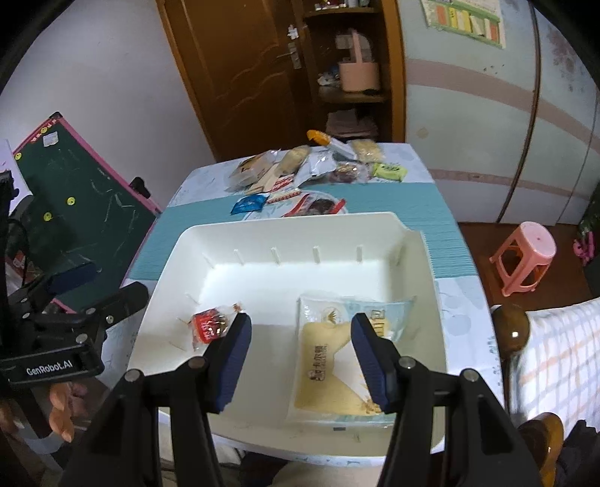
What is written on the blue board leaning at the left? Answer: The board at the left is dark green, not blue, and it has only faint chalk-like marks with no clear writing.
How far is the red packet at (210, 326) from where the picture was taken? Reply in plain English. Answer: The red packet at (210, 326) sits about 26.2 cm away.
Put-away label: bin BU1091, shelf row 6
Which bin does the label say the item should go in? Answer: The label says the item should go in bin BU1091.
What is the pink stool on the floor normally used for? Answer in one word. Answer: Sitting
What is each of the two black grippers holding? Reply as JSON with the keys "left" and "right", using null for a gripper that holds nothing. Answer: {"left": null, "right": null}
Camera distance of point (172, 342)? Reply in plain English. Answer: Maybe 25.6 cm.
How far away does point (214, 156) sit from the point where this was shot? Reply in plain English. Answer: Approximately 163.5 cm.
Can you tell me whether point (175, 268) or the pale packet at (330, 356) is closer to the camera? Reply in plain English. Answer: It's the pale packet at (330, 356).
